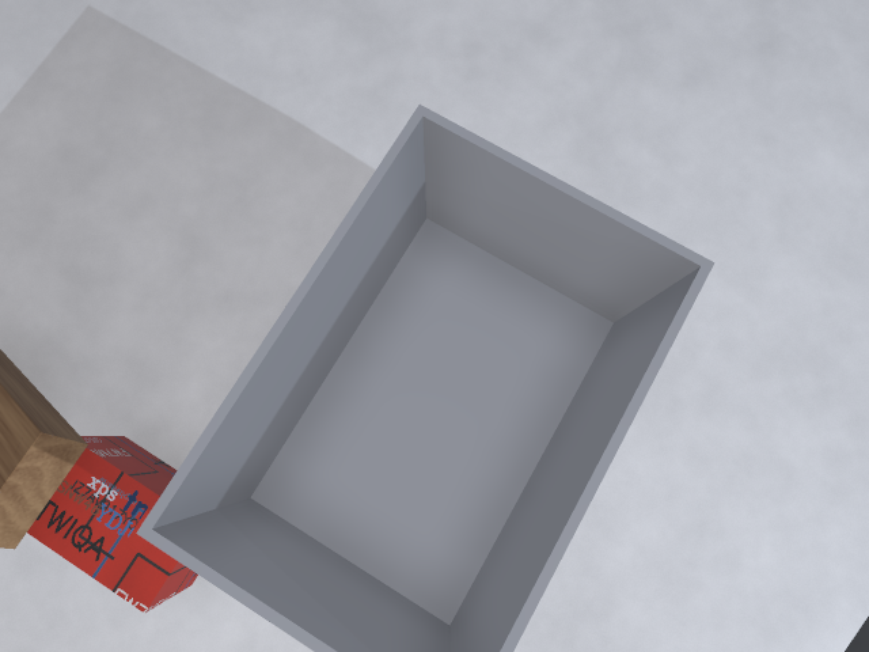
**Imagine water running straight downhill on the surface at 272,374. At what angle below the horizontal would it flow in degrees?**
90

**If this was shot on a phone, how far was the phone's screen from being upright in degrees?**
79

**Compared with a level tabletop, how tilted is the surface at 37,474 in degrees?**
62

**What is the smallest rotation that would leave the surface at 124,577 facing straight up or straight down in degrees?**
0

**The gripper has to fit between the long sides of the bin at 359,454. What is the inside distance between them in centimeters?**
15.8

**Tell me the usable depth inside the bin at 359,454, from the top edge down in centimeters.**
13.8

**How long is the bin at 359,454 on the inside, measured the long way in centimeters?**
23.5

